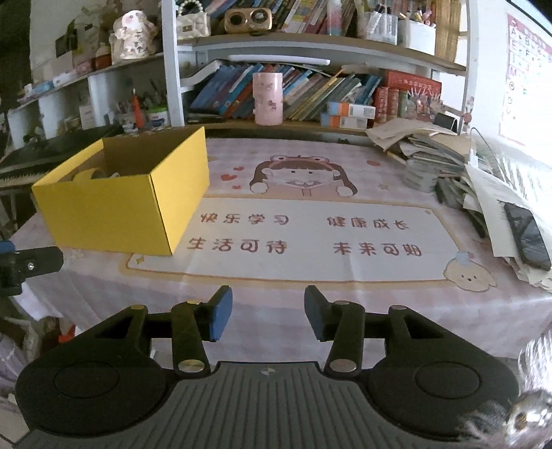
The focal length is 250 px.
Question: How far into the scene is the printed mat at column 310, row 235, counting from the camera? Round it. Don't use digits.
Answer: thirty-six centimetres

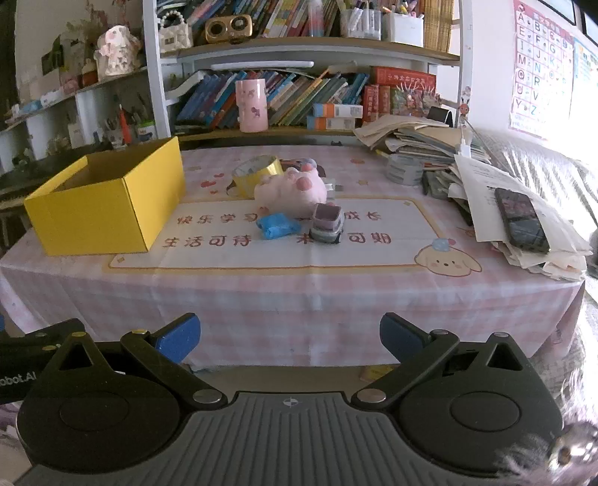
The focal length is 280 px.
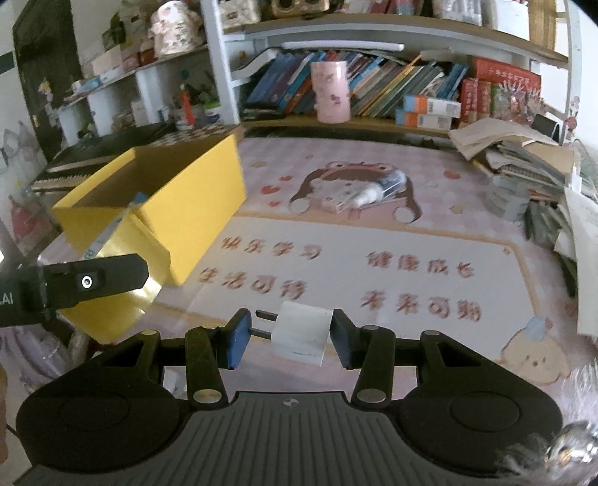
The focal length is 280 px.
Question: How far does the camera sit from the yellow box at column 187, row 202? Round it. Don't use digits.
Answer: thirty-two centimetres

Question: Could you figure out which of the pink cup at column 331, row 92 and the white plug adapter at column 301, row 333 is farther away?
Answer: the pink cup

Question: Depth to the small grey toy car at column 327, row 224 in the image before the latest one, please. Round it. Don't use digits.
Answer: thirty-six centimetres

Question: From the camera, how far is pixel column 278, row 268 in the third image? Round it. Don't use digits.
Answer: thirty-four centimetres

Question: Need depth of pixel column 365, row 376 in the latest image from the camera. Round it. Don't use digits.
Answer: six centimetres

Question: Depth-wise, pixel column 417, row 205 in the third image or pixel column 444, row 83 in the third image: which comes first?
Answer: pixel column 417, row 205 in the third image

